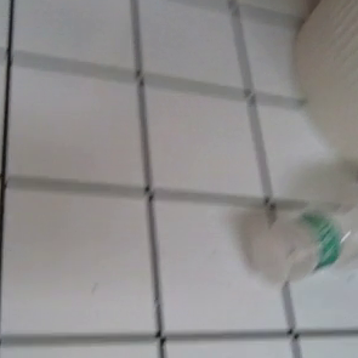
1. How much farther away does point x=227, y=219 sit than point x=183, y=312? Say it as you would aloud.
five centimetres
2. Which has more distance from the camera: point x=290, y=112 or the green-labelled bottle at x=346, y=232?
point x=290, y=112
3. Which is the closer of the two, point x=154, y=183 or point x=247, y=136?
point x=154, y=183
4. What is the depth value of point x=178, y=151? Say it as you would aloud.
thirty-seven centimetres
